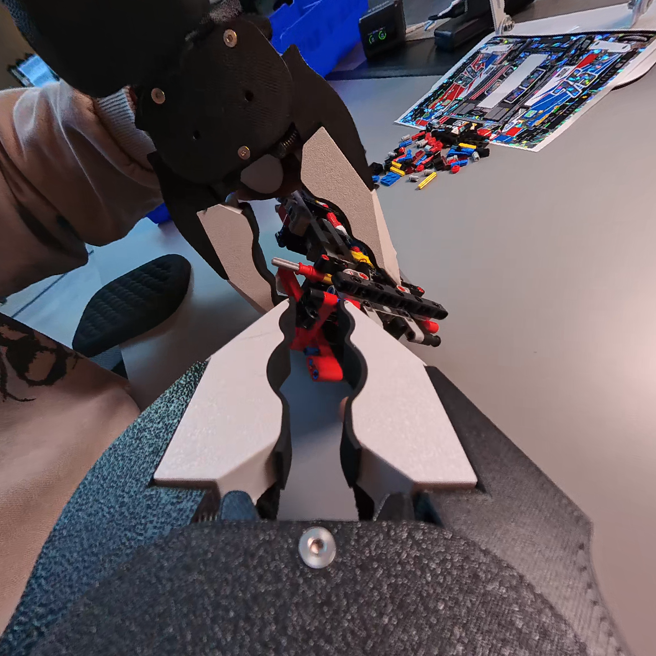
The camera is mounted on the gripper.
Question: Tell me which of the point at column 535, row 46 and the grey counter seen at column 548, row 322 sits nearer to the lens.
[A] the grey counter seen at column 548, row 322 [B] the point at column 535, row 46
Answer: A

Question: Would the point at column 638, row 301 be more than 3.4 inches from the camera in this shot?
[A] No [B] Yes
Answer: B

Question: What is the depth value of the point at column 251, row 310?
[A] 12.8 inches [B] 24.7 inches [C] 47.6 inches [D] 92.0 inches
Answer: A

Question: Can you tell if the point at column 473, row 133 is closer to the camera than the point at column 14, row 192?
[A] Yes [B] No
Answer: B

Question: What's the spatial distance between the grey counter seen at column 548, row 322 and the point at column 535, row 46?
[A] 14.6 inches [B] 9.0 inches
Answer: A

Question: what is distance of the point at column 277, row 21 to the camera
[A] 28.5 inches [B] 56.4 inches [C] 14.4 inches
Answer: A

